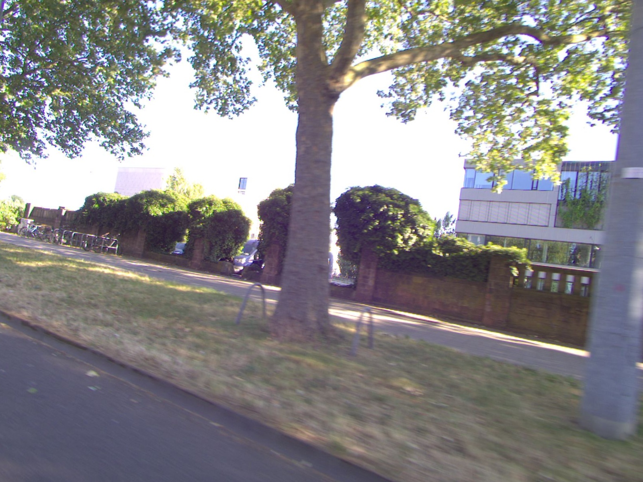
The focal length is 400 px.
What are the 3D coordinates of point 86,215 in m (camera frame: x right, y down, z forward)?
(-14.97, -1.53, 24.79)

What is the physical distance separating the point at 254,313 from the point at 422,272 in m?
8.09

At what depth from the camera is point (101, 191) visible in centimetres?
2485

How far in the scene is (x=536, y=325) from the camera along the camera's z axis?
42.0 feet

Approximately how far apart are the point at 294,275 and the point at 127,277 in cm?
730

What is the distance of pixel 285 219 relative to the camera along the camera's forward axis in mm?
17327

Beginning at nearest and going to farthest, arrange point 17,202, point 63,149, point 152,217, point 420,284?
point 420,284, point 63,149, point 152,217, point 17,202

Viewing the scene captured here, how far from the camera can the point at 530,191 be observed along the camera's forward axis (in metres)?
44.4

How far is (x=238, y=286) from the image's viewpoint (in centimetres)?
1490

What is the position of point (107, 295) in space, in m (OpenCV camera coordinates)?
(-4.45, 1.09, 8.04)

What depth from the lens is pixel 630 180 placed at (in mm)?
4635

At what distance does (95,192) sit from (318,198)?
77.4 ft

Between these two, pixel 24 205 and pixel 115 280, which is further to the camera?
pixel 24 205

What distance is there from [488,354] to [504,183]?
833cm

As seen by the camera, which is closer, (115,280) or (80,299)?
(80,299)

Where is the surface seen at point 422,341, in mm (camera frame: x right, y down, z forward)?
(2154, 2066, 8502)

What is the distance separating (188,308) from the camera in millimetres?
7928

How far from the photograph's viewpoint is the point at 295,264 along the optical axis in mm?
6490

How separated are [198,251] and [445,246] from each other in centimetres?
1223

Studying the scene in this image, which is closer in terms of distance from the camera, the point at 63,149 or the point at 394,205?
the point at 394,205

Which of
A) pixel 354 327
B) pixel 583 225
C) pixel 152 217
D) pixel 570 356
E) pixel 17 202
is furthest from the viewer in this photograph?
pixel 583 225

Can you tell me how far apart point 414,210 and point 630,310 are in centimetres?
1091

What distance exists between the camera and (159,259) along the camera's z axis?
70.7 feet
